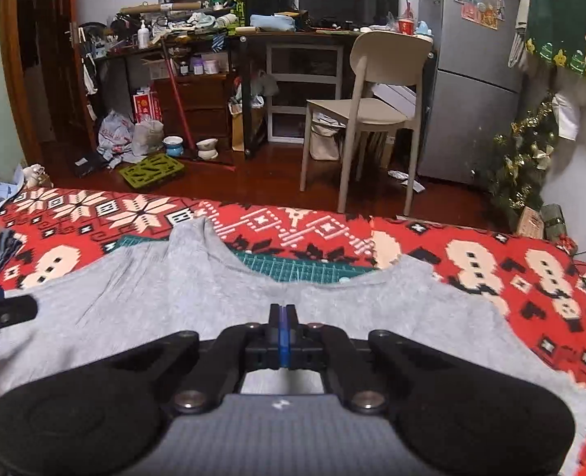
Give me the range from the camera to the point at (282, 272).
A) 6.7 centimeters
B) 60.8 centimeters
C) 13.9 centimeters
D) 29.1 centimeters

D

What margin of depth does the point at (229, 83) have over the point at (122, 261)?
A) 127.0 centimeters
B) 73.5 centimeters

A

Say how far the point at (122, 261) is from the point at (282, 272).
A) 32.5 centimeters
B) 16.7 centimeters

B

